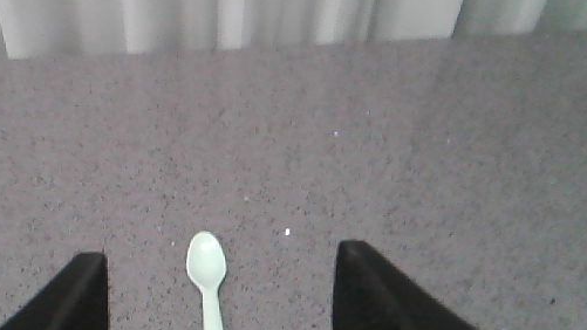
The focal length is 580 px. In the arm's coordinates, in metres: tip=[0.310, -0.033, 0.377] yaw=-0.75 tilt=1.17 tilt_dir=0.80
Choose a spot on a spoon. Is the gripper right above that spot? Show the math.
Spoon: pixel (206, 263)
Spot straight below the gripper: below the picture
Error right in the picture ≈ 0.007 m
Error up in the picture ≈ 0.190 m
Picture right, in the arm's axes = (cos(yaw), sin(yaw)) = (cos(-0.75), sin(-0.75)) = (0.732, -0.682)
Picture up, in the arm's axes = (-sin(yaw), cos(yaw)) = (0.682, 0.732)
Move = error right × picture right + error up × picture up = 0.007 × (0.732, -0.682) + 0.190 × (0.682, 0.732) = (0.135, 0.134) m
Target = tip + move = (0.310, -0.033) + (0.135, 0.134) = (0.445, 0.101) m
Distance to move = √(0.135² + 0.134²) = 0.190 m
Lined up (within 0.02 m)? 0.190 ≥ 0.02, so no
